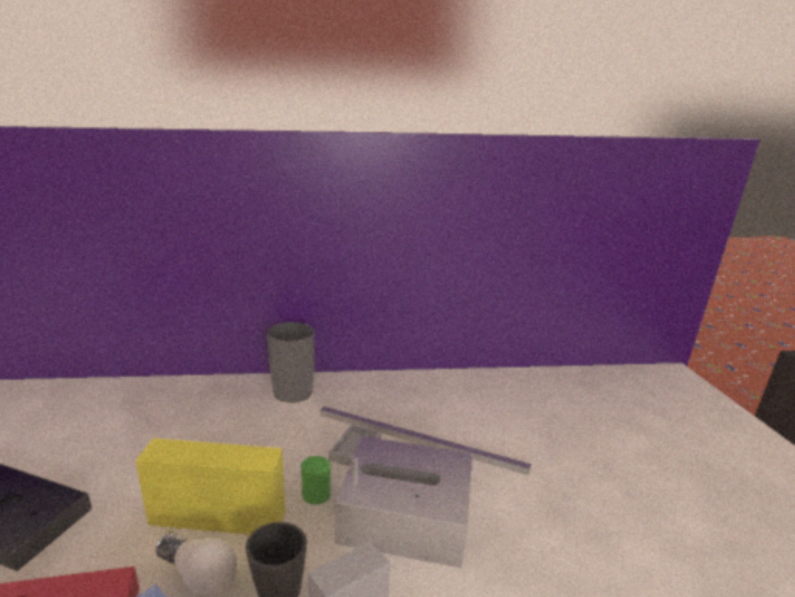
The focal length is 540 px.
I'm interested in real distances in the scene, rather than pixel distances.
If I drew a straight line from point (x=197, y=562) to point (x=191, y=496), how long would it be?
8.7 centimeters
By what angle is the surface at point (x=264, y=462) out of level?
2°
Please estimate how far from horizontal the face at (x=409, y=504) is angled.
1°
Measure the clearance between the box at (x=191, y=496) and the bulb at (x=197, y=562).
3.3 centimeters
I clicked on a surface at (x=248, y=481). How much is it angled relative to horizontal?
90°
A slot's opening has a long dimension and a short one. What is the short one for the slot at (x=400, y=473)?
2.1 centimeters
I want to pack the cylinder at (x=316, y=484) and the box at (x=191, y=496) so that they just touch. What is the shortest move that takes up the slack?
2.5 centimeters
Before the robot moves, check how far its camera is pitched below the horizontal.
20°
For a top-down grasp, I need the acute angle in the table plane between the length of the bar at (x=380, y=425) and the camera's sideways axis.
22°
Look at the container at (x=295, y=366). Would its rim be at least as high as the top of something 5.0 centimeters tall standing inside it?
yes
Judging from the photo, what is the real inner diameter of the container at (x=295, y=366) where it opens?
6.5 centimeters
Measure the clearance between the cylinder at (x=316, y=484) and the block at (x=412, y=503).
2.4 centimeters
